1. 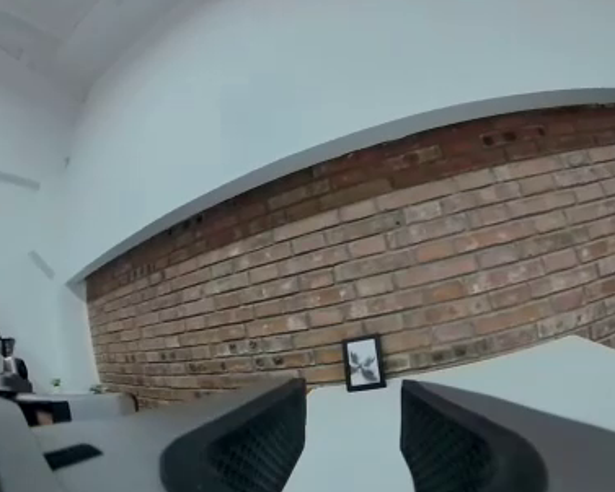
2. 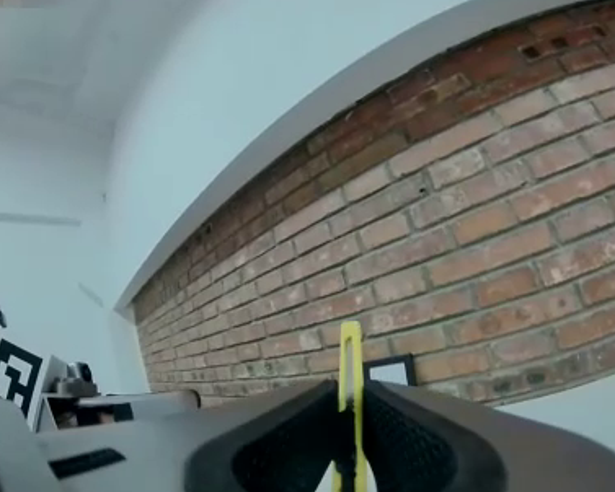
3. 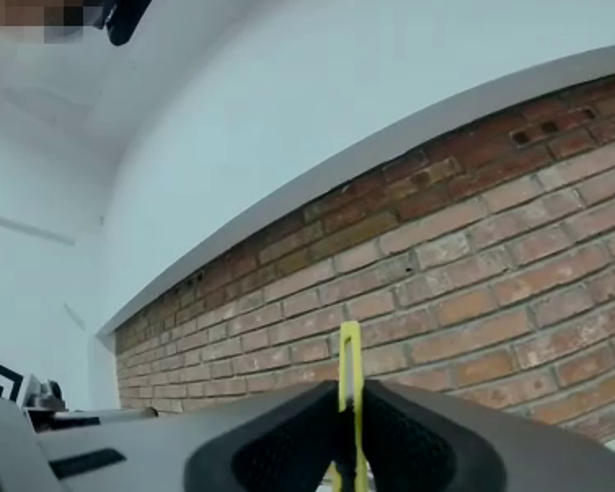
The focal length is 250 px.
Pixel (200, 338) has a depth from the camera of eighty-four centimetres.
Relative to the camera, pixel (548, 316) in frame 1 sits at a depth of forty-five centimetres.
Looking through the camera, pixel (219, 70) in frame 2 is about seventy-three centimetres away.
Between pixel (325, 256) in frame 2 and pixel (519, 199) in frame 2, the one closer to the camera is pixel (519, 199) in frame 2.
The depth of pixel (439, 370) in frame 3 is thirty-seven centimetres.
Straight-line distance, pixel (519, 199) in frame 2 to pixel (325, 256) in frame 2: forty-two centimetres.
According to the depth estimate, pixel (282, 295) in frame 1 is seventy-nine centimetres from the camera.
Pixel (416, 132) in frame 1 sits sixty-eight centimetres from the camera.
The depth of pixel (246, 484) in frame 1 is six centimetres.
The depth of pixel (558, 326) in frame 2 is twenty-six centimetres.
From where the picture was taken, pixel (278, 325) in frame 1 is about seventy-eight centimetres away.
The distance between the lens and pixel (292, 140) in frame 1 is sixty-nine centimetres.
